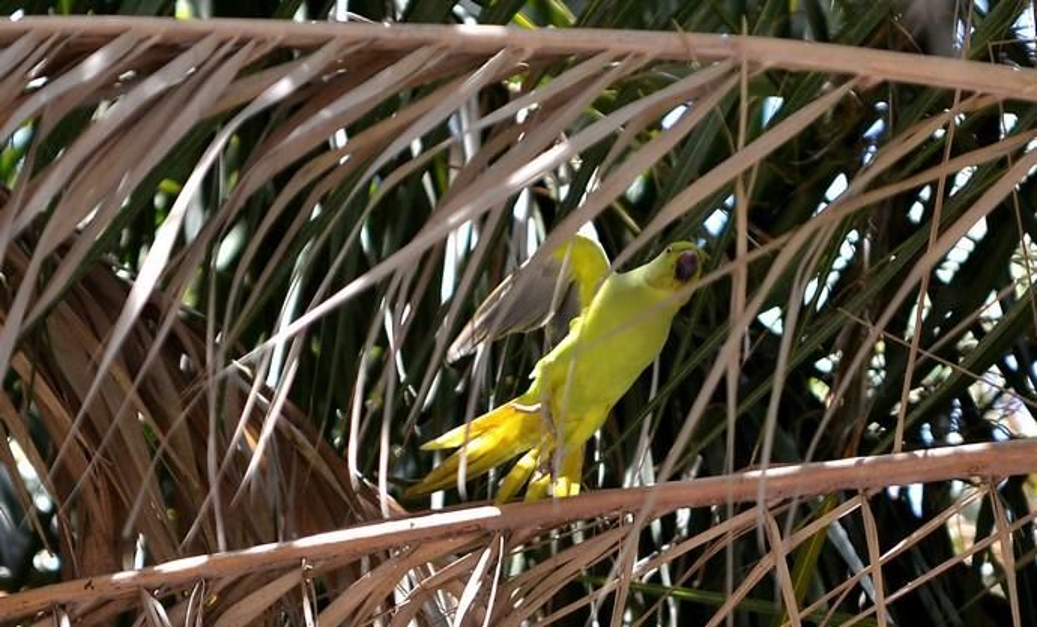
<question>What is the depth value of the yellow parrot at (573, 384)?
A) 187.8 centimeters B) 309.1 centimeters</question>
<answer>A</answer>
